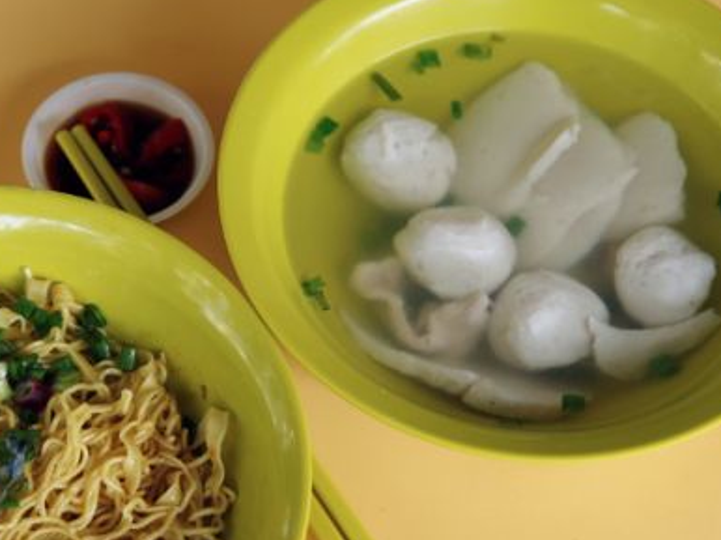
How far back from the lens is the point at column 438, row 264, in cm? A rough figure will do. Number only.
38
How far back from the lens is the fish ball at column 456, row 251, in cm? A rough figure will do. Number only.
37
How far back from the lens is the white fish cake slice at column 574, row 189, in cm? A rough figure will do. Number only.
40
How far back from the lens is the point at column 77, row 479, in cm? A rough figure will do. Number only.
34
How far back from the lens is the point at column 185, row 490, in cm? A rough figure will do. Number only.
34
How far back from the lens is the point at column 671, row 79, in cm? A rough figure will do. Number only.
40
